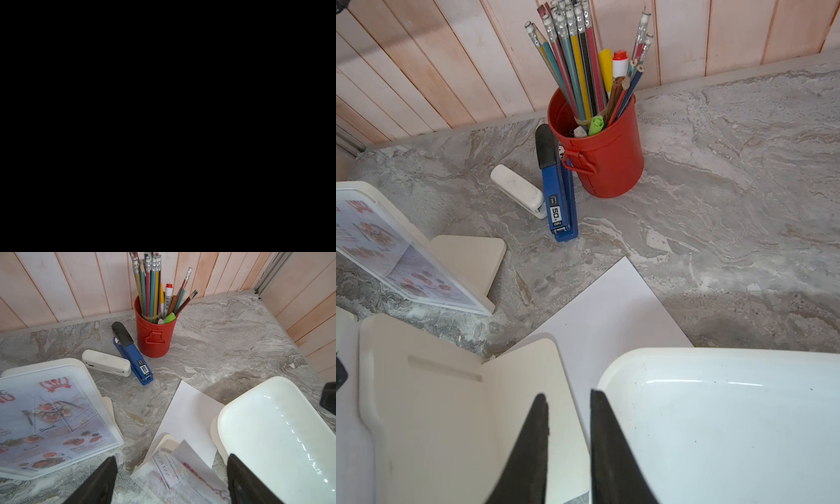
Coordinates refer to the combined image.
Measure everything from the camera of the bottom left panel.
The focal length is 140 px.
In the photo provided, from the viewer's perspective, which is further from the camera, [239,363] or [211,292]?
[211,292]

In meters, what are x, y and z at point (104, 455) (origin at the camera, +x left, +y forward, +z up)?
(0.122, 0.277, -0.142)

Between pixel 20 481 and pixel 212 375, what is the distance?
43.7 centimetres

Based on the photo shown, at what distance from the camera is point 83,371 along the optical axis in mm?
128

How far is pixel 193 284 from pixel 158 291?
0.257 meters

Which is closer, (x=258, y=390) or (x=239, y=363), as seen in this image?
(x=258, y=390)

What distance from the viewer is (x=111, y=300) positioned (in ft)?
1.320

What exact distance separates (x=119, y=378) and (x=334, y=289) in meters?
0.667

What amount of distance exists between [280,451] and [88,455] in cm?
42.3

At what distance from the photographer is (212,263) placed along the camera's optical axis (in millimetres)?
434

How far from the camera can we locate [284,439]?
1.117 feet

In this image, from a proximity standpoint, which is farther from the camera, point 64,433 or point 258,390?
point 258,390

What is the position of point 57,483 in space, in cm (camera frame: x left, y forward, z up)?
(19.4, 25.0, -17.5)

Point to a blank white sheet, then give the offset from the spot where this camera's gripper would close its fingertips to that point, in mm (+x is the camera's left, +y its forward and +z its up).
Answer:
[187, 418], offset (-43, 233, -37)

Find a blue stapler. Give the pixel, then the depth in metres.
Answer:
[132, 355], 0.319 metres

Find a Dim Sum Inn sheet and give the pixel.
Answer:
(169, 470)

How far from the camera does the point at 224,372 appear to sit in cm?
39.4

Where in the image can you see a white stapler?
[106, 363]

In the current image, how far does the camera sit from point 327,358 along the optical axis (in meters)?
0.468

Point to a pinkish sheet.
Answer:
(198, 472)

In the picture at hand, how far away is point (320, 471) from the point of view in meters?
0.318

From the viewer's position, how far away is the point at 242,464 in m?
0.078
